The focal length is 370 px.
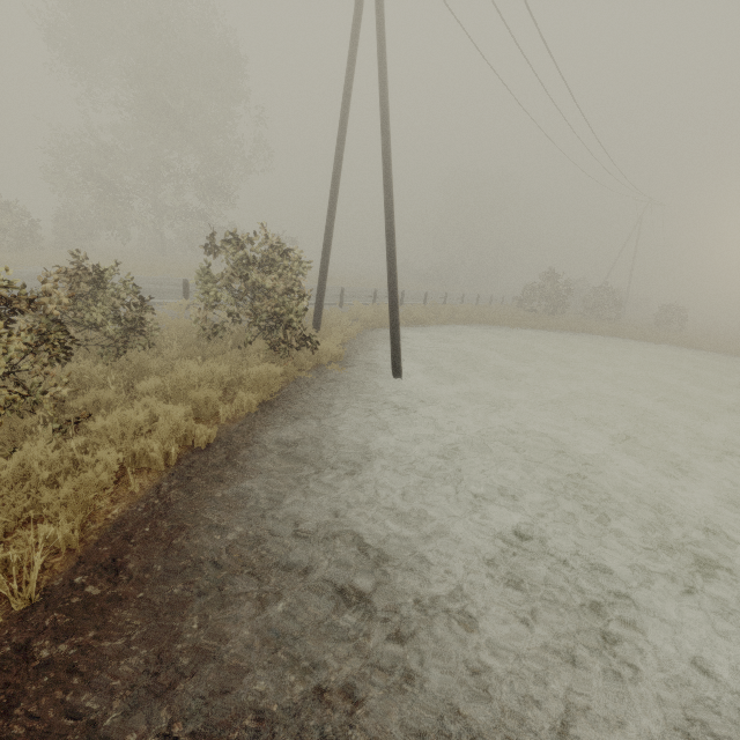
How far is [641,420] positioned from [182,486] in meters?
10.9

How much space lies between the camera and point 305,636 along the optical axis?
299cm

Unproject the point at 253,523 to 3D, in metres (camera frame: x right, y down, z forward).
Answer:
(-1.28, 1.69, 4.07)

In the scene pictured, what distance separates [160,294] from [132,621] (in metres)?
13.9

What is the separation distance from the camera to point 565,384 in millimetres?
12164

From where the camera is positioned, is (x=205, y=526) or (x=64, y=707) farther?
(x=205, y=526)

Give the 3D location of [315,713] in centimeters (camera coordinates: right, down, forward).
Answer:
(-37, 233, 251)

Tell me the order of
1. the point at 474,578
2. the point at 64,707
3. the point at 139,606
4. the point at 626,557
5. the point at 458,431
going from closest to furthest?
the point at 64,707
the point at 139,606
the point at 474,578
the point at 626,557
the point at 458,431

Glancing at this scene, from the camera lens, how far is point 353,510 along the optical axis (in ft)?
15.0

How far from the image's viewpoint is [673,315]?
30766mm

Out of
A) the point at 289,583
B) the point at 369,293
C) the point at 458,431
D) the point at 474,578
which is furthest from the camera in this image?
the point at 369,293

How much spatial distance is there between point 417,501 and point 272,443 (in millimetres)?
2369

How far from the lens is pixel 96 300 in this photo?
7141 mm

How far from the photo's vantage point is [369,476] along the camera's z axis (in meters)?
5.31

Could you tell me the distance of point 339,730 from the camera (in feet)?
8.02

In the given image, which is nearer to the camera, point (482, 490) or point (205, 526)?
point (205, 526)

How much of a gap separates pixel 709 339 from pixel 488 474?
32514 mm

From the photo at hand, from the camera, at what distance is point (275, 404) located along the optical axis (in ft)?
23.3

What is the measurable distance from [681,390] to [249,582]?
1657cm

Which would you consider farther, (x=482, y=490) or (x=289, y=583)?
(x=482, y=490)

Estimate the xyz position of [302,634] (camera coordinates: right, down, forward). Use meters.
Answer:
(-0.55, 2.15, 3.01)

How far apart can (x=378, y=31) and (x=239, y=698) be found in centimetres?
1230

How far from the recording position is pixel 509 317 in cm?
2433
